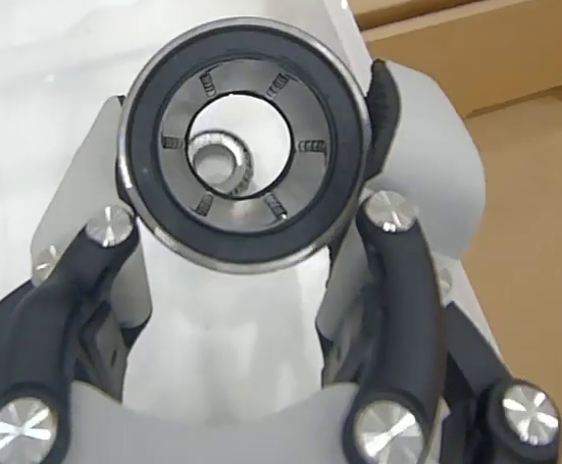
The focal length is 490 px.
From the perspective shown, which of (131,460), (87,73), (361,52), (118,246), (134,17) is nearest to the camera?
(131,460)

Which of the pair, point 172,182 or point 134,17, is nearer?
point 172,182

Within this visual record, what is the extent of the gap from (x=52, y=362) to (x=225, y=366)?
17.5 centimetres

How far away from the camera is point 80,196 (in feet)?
0.306

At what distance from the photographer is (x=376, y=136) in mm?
98

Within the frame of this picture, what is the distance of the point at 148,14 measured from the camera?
0.754 feet

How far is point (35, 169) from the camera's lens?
24.7 cm

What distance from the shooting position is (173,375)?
0.239 m

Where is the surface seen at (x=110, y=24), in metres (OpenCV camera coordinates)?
(-0.088, -0.103, 0.228)

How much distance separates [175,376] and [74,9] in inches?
6.97

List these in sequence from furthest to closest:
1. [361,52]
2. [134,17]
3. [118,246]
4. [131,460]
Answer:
[134,17]
[361,52]
[118,246]
[131,460]

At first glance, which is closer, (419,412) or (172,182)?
(419,412)

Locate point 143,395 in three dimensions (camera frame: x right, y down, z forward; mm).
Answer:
(-63, 72, 236)

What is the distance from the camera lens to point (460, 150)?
95 mm

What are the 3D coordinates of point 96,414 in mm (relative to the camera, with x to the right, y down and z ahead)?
(-24, 23, 67)

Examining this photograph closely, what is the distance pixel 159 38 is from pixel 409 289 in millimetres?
227

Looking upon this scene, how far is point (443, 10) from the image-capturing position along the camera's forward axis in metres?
0.206

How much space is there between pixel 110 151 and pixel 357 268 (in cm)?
5.4

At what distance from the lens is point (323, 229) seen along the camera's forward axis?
98 millimetres

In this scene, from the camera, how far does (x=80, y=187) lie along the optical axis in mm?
95

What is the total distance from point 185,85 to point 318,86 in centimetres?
2.7

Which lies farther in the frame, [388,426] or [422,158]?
[422,158]
